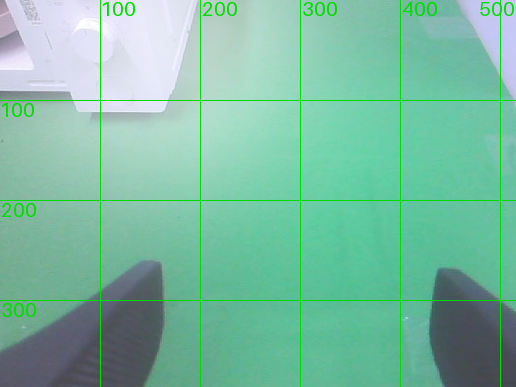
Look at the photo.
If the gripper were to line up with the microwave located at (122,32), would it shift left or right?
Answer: left
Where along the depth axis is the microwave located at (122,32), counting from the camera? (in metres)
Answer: 0.439
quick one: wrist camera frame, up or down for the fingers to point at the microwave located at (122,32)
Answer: up
